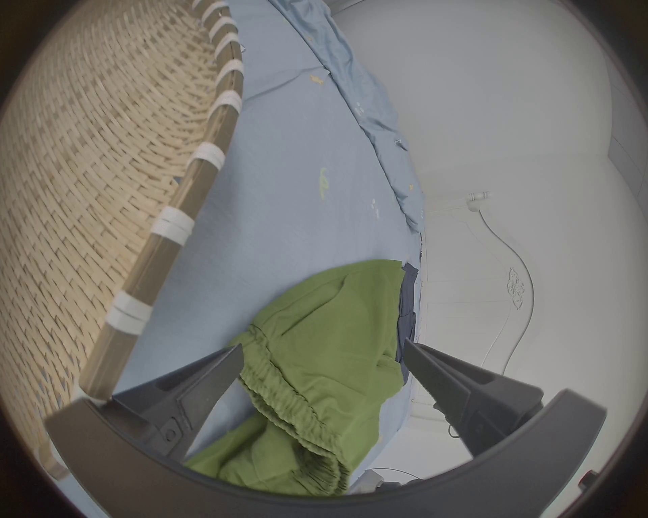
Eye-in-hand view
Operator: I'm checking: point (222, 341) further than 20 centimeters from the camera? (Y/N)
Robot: N
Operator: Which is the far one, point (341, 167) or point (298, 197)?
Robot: Point (341, 167)
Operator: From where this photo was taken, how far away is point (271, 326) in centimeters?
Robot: 12.9 centimeters
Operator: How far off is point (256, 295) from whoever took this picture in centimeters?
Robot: 13.8 centimeters
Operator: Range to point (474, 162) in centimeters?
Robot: 118.5 centimeters
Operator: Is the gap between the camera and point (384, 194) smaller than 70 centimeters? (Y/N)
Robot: Y
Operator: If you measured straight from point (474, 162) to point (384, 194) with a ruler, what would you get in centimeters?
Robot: 158.8 centimeters
